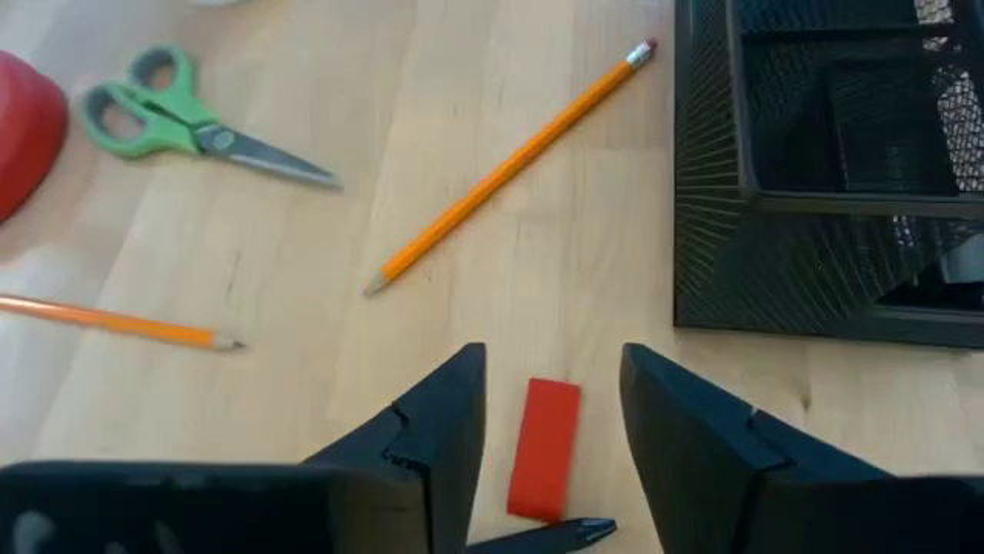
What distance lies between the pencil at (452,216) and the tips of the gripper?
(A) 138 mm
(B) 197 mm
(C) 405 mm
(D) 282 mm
A
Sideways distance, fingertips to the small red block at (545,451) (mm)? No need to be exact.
8 mm right.
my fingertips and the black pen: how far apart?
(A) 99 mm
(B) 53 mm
A
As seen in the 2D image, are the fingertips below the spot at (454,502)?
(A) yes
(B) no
B
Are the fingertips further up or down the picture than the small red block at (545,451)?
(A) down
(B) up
B
